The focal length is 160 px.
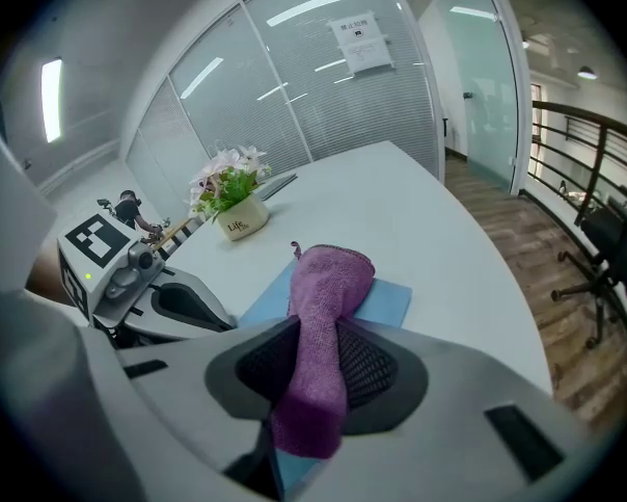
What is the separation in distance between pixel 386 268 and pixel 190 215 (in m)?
0.405

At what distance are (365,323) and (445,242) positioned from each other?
13.4 centimetres

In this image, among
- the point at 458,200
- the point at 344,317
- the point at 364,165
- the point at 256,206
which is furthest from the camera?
the point at 458,200

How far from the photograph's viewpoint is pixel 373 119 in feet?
3.196

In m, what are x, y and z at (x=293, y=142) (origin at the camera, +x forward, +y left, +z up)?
(1.242, 0.189, 0.978)

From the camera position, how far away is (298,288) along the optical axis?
0.125 meters

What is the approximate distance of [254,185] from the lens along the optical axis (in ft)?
1.215

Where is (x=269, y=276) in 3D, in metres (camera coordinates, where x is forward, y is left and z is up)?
(0.218, 0.063, -0.037)

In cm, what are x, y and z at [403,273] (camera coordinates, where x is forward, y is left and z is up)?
(14.2, -8.9, -2.3)

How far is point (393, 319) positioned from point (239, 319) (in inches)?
6.57

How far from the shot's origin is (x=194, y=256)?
43.5 cm

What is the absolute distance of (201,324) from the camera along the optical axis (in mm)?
126

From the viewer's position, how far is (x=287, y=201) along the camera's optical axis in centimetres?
45.1

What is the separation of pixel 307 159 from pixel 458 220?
1.446m

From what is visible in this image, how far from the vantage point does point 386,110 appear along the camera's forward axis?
0.902 m

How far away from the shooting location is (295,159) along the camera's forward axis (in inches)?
53.01

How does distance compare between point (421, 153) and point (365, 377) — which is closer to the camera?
point (365, 377)

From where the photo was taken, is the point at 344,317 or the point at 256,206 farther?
the point at 256,206

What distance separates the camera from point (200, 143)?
1.376 metres

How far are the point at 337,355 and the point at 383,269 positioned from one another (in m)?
0.097

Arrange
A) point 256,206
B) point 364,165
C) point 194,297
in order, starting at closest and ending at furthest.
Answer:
point 194,297
point 256,206
point 364,165

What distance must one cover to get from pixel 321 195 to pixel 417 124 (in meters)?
1.318

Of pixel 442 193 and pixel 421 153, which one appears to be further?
pixel 421 153
